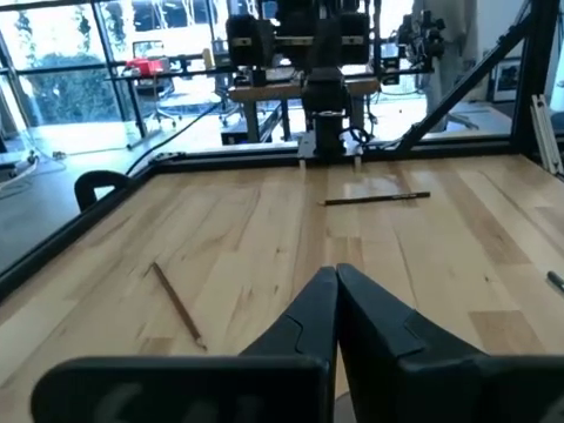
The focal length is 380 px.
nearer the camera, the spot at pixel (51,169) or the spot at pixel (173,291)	spot at pixel (173,291)
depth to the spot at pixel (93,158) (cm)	391.6
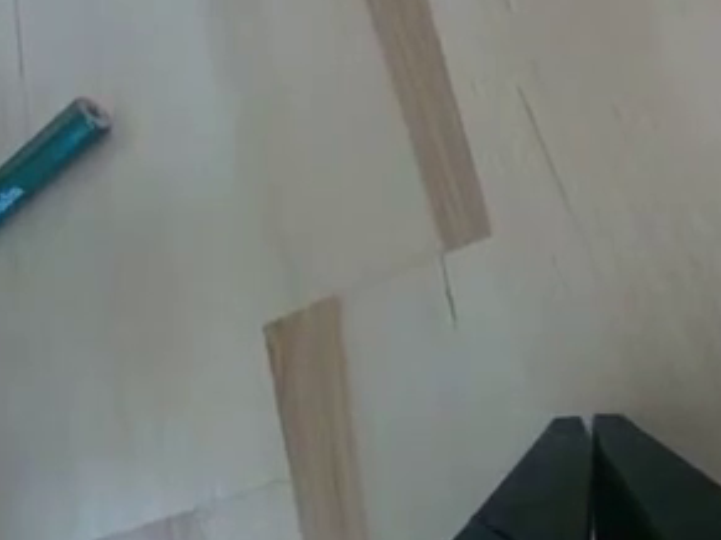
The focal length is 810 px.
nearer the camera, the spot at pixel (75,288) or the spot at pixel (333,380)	spot at pixel (333,380)
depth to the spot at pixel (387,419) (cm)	12.6
